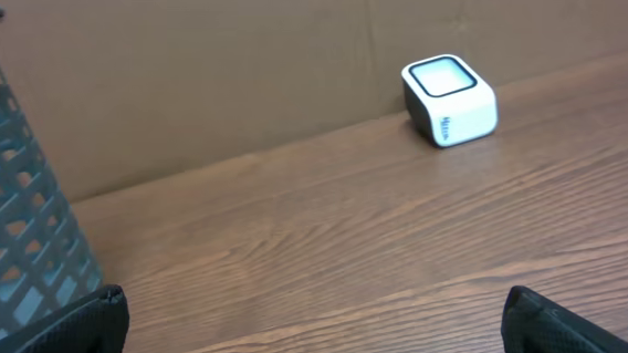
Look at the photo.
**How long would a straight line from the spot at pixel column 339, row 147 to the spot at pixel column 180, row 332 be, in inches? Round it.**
14 in

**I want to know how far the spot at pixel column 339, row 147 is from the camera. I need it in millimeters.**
562 mm

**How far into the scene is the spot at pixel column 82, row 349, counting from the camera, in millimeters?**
77 mm

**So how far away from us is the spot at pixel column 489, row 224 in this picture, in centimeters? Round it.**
35 cm

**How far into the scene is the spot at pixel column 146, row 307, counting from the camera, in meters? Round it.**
0.36 m

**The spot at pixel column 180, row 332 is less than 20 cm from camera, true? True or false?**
false

